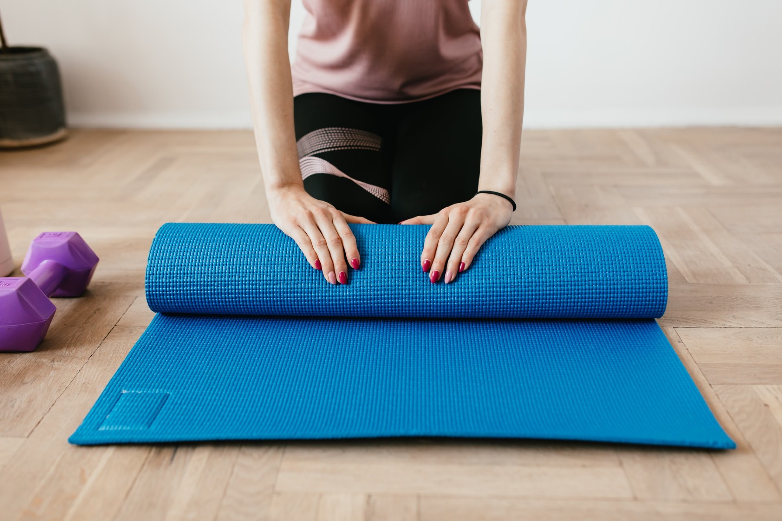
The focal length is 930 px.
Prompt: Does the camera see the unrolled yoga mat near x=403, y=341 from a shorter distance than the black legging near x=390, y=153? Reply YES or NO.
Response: YES

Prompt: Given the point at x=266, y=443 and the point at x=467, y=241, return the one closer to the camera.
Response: point at x=266, y=443

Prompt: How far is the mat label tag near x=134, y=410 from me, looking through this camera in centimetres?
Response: 97.3

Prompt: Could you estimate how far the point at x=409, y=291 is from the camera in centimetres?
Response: 109.0

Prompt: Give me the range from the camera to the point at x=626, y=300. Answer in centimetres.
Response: 109.8

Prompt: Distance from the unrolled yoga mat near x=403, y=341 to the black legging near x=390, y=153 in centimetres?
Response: 36.6

